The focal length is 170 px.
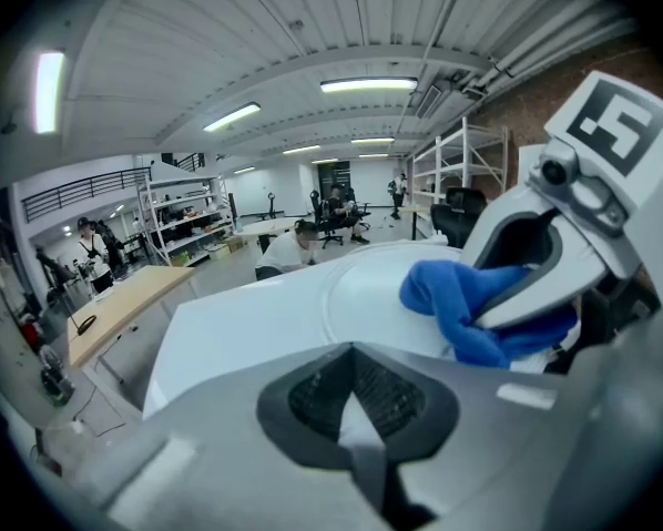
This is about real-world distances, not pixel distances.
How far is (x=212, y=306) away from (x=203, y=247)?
4.44 m

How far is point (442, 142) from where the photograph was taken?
1.78 meters

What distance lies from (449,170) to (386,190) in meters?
2.99

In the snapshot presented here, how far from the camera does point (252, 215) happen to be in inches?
220.62

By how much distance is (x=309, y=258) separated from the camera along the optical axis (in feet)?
5.75

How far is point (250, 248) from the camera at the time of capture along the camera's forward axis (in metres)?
3.85

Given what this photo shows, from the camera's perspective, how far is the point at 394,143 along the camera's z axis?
404.4 centimetres

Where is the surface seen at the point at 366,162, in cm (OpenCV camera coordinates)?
(101.8, -311.1, 443.1)

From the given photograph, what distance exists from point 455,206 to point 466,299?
1238 mm

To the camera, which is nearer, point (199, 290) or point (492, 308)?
point (492, 308)

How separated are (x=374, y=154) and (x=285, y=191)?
3011 mm

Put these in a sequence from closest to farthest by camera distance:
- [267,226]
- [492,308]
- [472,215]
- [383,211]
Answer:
[492,308]
[472,215]
[267,226]
[383,211]

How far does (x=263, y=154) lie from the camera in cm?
463.7

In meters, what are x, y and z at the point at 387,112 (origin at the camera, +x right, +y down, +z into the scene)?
(1.063, -3.046, 2.459)

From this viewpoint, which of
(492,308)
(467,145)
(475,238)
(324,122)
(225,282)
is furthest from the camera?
(324,122)

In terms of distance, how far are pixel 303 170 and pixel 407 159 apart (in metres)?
3.22

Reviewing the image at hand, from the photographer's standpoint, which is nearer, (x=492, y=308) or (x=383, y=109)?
(x=492, y=308)

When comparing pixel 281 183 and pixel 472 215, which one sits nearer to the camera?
pixel 472 215

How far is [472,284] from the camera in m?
0.08

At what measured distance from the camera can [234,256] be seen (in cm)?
344.2

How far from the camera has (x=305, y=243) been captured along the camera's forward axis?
1634 mm

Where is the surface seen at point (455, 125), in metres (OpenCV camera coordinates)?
(2.374, -2.746, 2.132)

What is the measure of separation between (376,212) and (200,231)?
15.474ft
